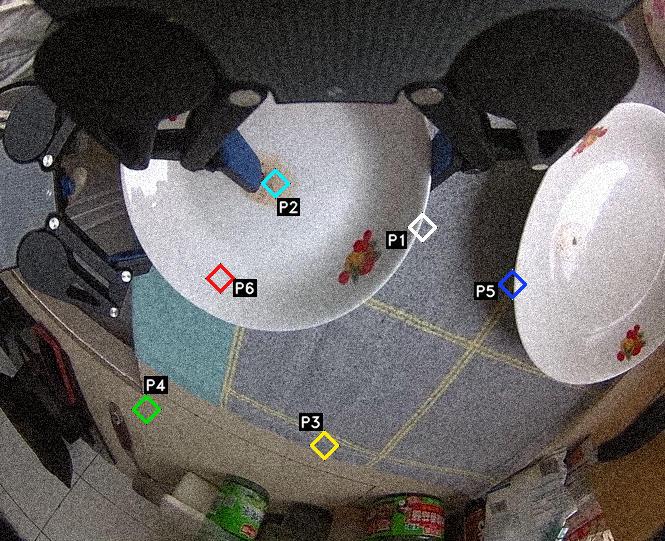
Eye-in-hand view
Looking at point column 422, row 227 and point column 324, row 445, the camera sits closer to point column 422, row 227.
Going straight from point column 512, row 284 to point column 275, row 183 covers 6.0 in.
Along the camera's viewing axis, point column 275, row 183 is 6.4 in out.
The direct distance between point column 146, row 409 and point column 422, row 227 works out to 15.8 in.
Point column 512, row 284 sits 6.7 in from the camera.
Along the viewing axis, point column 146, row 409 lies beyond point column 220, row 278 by 5.7 in.
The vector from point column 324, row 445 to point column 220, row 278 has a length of 7.4 in.
